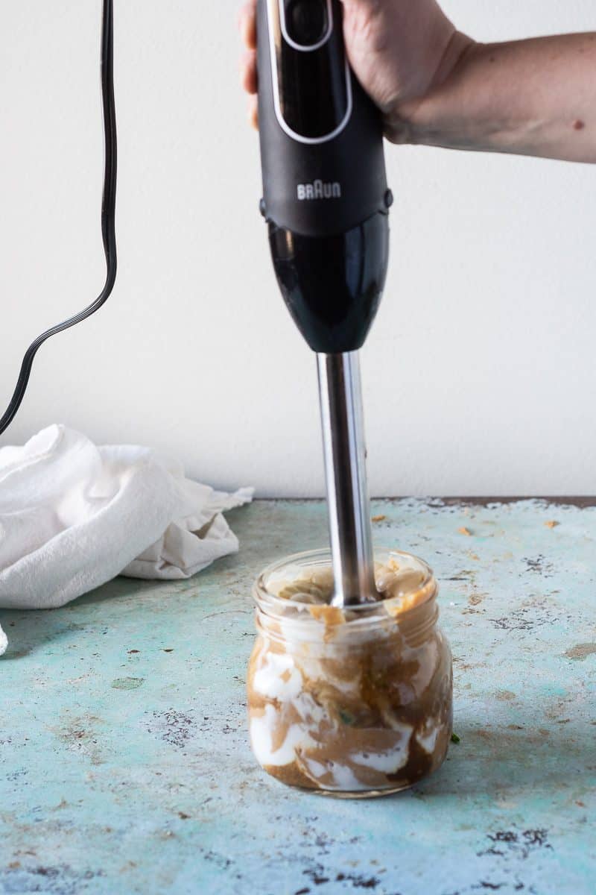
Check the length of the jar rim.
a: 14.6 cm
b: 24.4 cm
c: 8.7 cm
c
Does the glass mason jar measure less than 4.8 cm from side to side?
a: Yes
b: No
b
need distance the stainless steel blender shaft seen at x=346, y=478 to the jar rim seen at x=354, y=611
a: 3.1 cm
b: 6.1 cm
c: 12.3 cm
b
